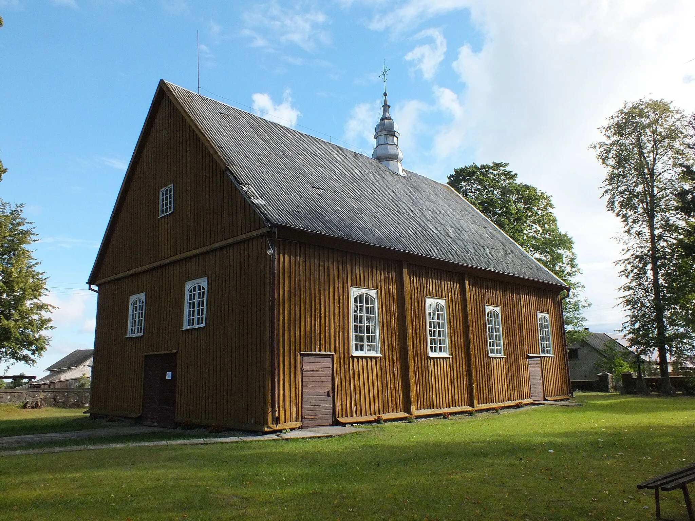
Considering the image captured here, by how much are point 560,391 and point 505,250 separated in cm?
614

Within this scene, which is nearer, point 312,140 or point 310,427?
point 310,427

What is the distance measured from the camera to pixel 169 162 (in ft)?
56.0

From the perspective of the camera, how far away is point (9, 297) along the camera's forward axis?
28.9 meters

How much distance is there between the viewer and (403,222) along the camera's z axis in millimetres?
18047

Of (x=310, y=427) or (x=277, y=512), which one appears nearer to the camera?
(x=277, y=512)

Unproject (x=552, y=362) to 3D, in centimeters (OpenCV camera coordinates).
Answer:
(827, 412, 2248)

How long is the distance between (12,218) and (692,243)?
3186 cm

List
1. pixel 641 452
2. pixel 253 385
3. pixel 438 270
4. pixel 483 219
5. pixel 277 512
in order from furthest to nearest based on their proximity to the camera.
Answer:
pixel 483 219 → pixel 438 270 → pixel 253 385 → pixel 641 452 → pixel 277 512

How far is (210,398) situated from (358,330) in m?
4.08

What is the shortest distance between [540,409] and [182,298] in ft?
39.4

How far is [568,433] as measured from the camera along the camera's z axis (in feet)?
38.9

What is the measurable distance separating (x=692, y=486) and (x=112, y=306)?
1757cm

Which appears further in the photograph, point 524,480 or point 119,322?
point 119,322

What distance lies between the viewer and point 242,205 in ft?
45.1

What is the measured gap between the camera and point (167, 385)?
51.2 ft

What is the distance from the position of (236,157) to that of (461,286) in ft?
26.9

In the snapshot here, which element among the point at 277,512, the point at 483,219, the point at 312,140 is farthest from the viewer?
the point at 483,219

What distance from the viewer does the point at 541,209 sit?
36.8 meters

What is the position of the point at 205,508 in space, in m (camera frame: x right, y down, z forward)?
(-1.49, 2.61, 5.88)

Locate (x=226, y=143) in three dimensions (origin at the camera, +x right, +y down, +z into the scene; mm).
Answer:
(-3379, -3265, 15641)

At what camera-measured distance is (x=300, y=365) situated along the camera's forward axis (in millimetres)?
12961

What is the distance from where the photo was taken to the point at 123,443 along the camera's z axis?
11453 mm
